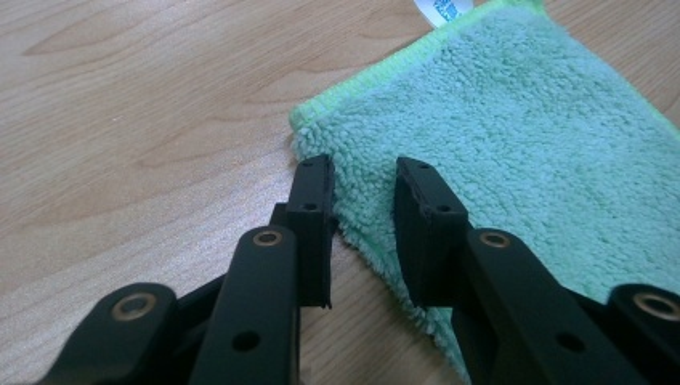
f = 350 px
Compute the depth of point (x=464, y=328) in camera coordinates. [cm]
approx. 7.2 cm
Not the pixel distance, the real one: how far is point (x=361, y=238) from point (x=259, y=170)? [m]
approx. 0.042 m
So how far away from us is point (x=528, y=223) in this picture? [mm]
approx. 101 mm
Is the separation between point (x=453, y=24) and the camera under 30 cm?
yes
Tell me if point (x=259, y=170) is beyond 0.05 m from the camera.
yes
